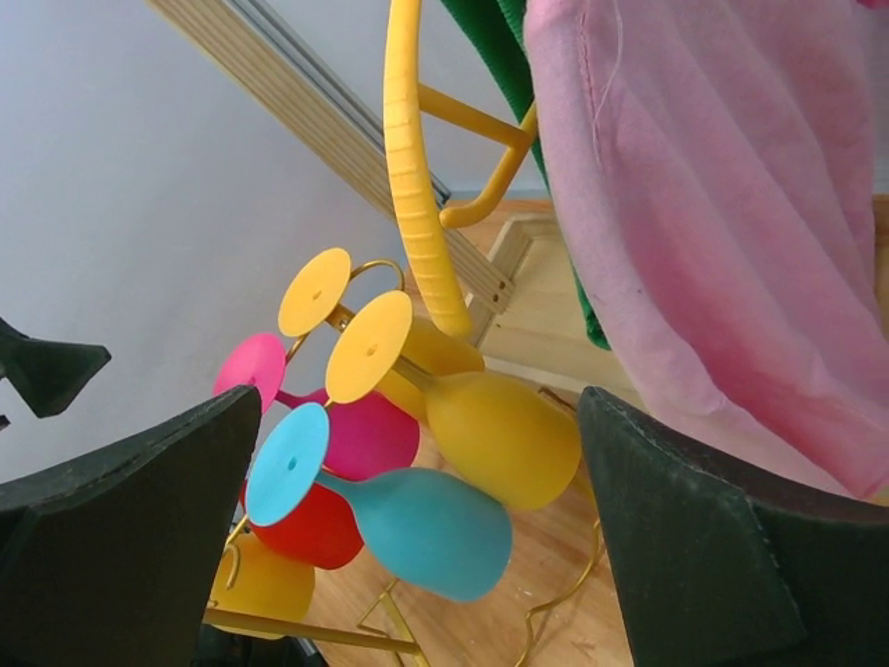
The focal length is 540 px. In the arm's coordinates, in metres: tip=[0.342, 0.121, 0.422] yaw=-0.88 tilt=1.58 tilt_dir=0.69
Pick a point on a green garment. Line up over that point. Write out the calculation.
Green garment: pixel (489, 21)
Spot straight below the gripper: (772, 646)
Gap right in the picture ≈ 0.055 m, ignoring height (the point only appears left of the landing spot because of the viewpoint)
Gap up in the picture ≈ 0.099 m
Picture right, in the arm's axes = (cos(yaw), sin(yaw)) = (cos(-0.88), sin(-0.88)) = (0.637, -0.771)
Picture up, in the arm's axes = (-sin(yaw), cos(yaw)) = (0.771, 0.637)
Move = gap right × picture right + gap up × picture up = 0.055 × (0.637, -0.771) + 0.099 × (0.771, 0.637) = (0.111, 0.021) m
New position = tip + move = (0.342, 0.121) + (0.111, 0.021) = (0.453, 0.142) m
Distance to move = √(0.111² + 0.021²) = 0.113 m
Lined up to begin with (within 0.02 m)? 0.113 ≥ 0.02, so no
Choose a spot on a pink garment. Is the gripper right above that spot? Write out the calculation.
Pink garment: pixel (711, 200)
Spot straight below the gripper: (772, 646)
Gap right in the picture ≈ 0.088 m, ignoring height (the point only appears left of the landing spot because of the viewpoint)
Gap up in the picture ≈ 0.064 m
Picture right, in the arm's axes = (cos(yaw), sin(yaw)) = (cos(-0.88), sin(-0.88)) = (0.637, -0.771)
Picture up, in the arm's axes = (-sin(yaw), cos(yaw)) = (0.771, 0.637)
Move = gap right × picture right + gap up × picture up = 0.088 × (0.637, -0.771) + 0.064 × (0.771, 0.637) = (0.105, -0.027) m
New position = tip + move = (0.342, 0.121) + (0.105, -0.027) = (0.447, 0.094) m
Distance to move = √(0.105² + (-0.027)²) = 0.108 m
Lined up (within 0.02 m)? 0.108 ≥ 0.02, so no
